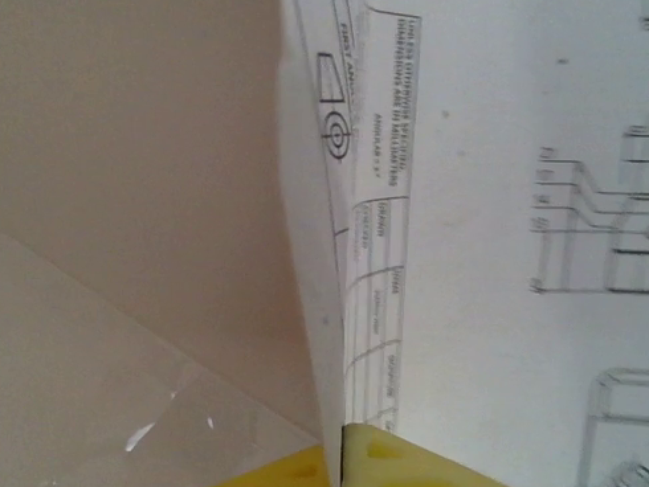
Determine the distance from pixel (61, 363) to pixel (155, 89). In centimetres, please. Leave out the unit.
6.9

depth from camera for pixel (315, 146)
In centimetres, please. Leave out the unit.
11.1

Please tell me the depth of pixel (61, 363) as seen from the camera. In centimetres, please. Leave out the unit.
12.6

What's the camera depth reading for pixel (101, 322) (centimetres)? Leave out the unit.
12.4

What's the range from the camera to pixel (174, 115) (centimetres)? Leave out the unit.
11.7

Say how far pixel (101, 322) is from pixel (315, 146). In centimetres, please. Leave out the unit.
6.6

